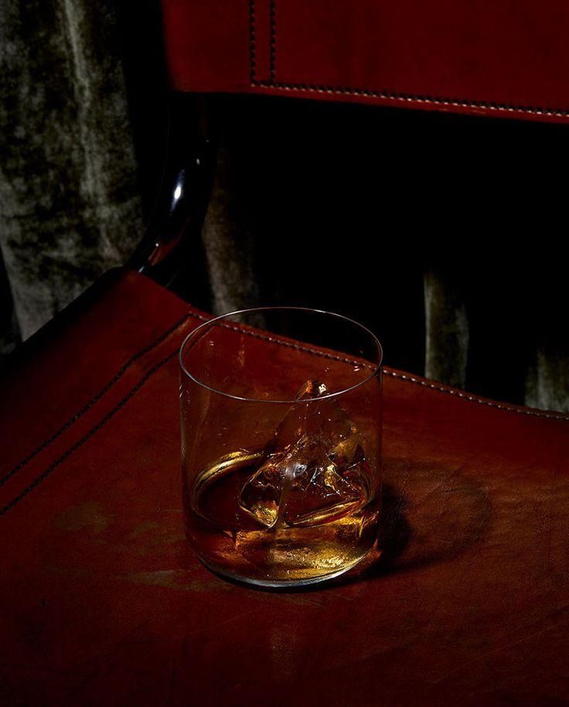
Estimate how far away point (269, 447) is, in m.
0.563
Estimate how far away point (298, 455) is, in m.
0.563
